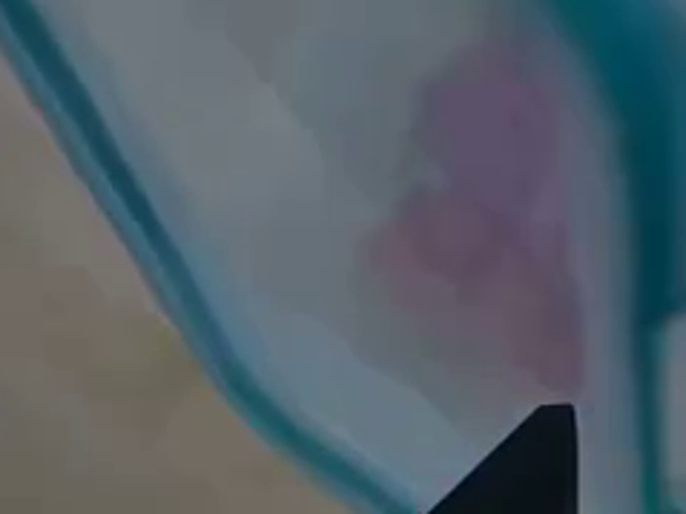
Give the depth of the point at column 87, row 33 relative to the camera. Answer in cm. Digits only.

40

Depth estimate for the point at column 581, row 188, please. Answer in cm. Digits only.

33

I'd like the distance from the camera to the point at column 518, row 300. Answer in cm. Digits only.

34

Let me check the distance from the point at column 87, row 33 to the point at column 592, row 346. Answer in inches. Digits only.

9

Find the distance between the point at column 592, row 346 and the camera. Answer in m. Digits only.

0.33

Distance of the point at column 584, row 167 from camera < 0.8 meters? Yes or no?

Yes.

